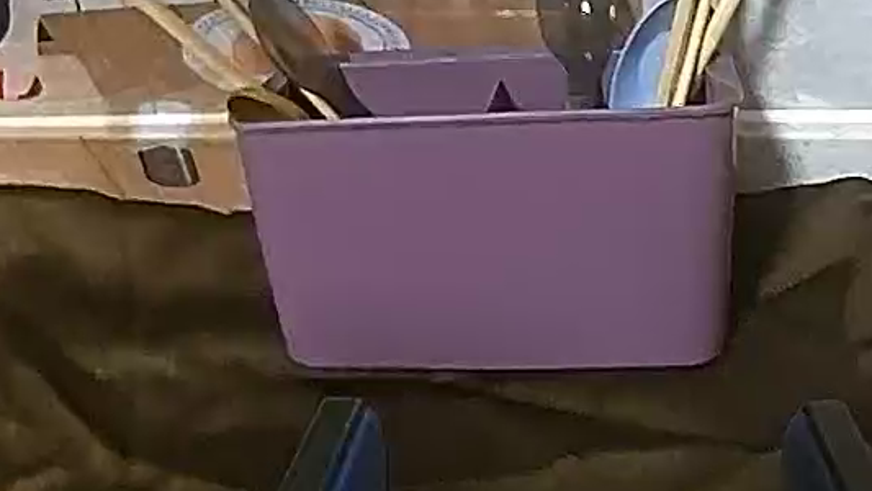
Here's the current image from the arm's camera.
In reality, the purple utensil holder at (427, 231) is 18 centimeters wide.
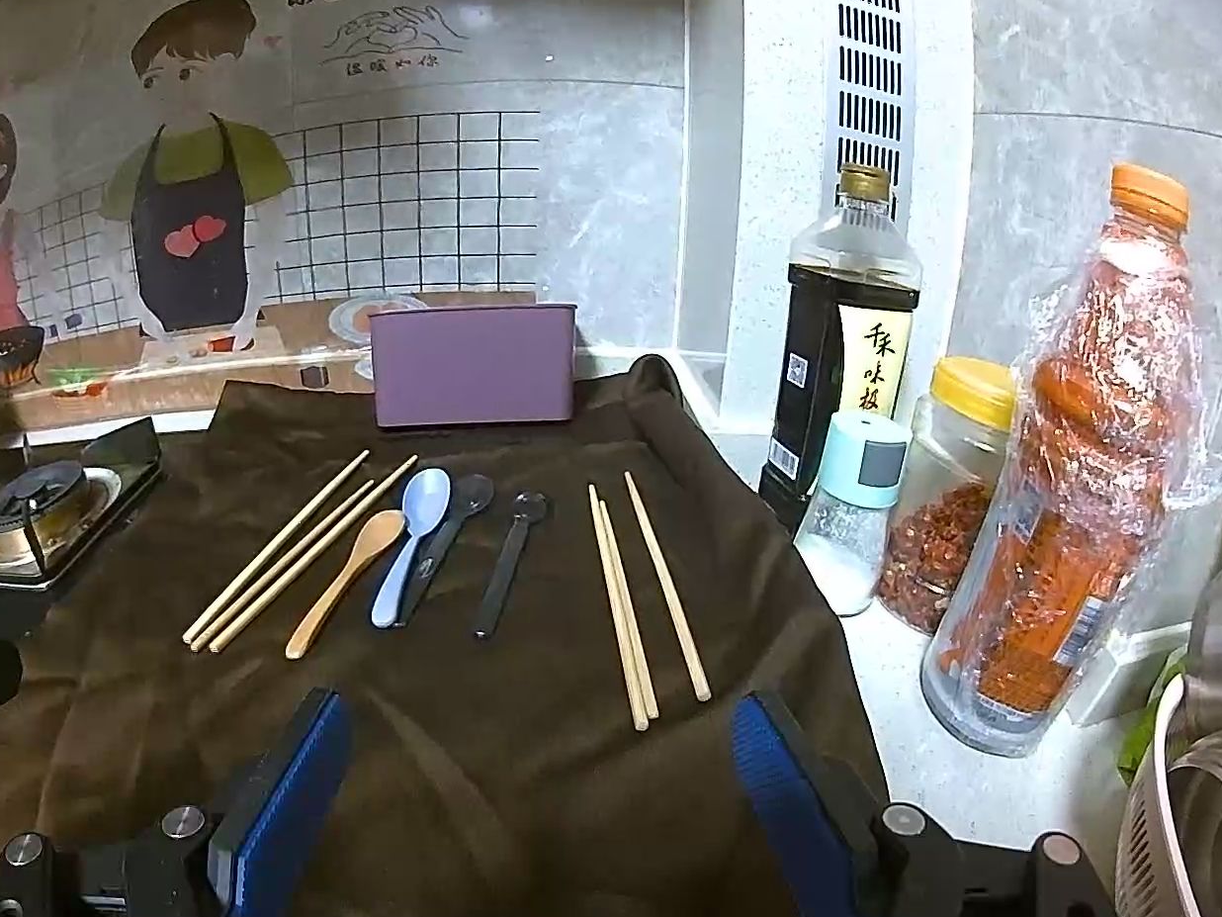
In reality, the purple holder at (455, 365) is 10 centimeters wide.
